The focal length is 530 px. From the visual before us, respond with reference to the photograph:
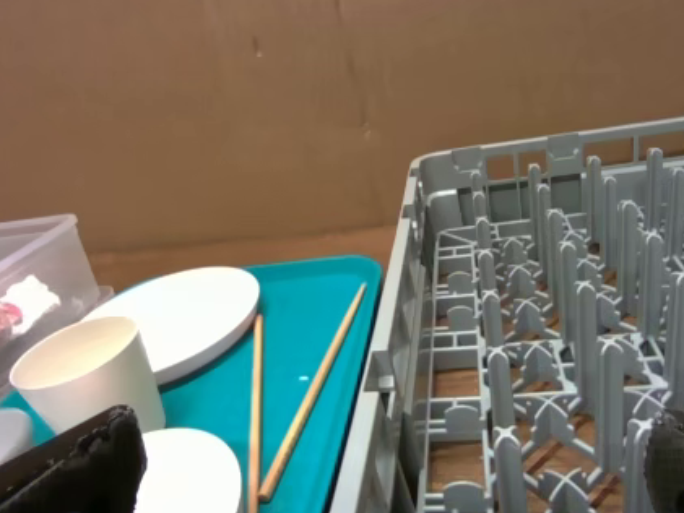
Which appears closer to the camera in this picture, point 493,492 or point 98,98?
point 493,492

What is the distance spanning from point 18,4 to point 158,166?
23.2cm

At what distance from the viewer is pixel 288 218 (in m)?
0.68

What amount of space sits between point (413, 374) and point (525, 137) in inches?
14.13

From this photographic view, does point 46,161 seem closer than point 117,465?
No

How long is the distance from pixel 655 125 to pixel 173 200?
1.869 ft

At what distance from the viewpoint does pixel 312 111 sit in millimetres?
600

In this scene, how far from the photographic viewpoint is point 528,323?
377 mm

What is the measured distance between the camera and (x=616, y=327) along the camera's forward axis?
0.36 meters

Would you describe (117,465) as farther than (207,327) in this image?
No

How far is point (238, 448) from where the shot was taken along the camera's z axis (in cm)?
36.1

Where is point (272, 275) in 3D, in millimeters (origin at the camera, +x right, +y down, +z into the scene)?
(-73, 20, 571)

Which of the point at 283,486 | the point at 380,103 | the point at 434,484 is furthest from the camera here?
the point at 380,103

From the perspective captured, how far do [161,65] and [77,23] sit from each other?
0.11 m

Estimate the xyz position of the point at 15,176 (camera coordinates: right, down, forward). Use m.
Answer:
(-0.445, -0.111, 0.760)

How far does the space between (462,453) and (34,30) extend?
667 millimetres

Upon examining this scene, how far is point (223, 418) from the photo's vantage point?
0.39 meters

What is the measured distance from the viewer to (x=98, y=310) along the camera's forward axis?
55.4cm

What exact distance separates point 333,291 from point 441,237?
0.389 ft

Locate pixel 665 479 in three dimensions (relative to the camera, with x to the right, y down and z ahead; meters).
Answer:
(0.055, 0.038, 0.085)

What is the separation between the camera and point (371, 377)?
0.808 feet

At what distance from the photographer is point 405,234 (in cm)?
36.6

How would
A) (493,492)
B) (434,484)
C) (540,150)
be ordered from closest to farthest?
(493,492), (434,484), (540,150)
